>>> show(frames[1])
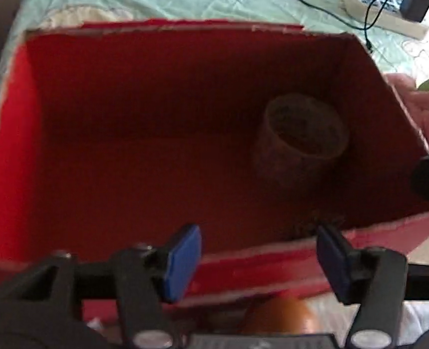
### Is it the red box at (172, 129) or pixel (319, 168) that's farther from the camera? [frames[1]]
The red box at (172, 129) is deeper.

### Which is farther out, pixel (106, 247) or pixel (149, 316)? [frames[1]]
Pixel (106, 247) is farther.

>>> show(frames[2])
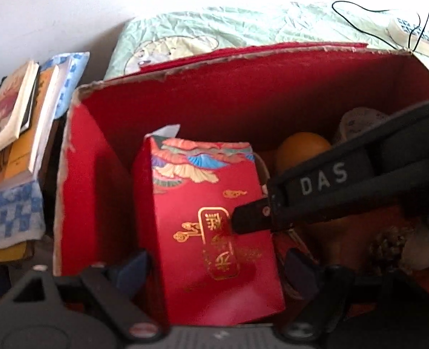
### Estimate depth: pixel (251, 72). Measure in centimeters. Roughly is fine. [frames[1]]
Close to 33 centimetres.

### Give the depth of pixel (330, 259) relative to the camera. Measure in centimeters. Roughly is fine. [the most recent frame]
20 centimetres, roughly.

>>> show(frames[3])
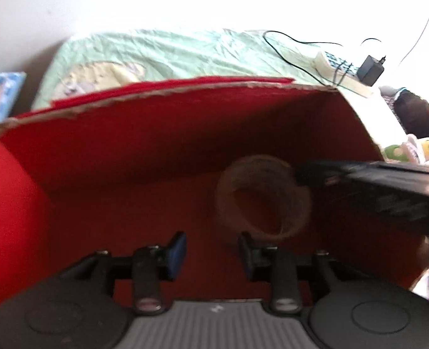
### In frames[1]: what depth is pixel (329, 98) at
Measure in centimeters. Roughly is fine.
36 centimetres or so.

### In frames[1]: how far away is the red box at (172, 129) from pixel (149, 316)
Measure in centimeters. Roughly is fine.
I get 31 centimetres.

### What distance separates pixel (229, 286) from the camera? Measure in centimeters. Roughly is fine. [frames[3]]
Looks like 21 centimetres.

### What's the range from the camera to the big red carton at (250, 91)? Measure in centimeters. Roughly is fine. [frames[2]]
The camera is 18 centimetres from the big red carton at (250, 91).

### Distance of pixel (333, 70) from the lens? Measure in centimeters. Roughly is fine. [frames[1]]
It's about 34 centimetres away.

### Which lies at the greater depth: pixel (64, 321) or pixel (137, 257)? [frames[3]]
Pixel (137, 257), by depth.

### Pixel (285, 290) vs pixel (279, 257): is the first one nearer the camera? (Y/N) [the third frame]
Y

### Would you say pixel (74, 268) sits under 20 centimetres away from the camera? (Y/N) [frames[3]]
Y

